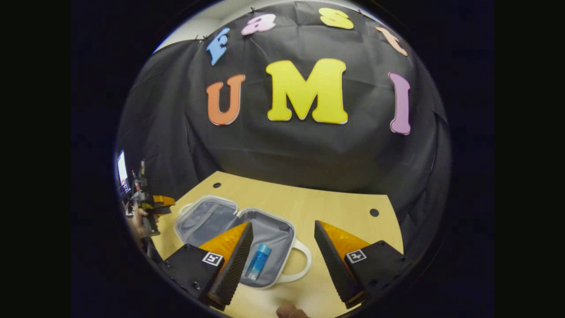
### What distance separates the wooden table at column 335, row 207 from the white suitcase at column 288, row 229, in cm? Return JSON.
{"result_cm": 26.2}

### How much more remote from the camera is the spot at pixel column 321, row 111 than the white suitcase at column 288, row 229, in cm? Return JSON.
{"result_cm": 11.2}

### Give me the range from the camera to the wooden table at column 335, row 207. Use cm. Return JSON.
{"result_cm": 57.2}

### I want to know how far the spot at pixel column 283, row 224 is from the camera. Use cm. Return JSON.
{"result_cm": 44.6}

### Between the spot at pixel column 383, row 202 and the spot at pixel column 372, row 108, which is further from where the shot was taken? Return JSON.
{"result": "spot at pixel column 383, row 202"}

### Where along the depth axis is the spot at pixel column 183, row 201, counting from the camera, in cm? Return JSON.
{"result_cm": 55.8}

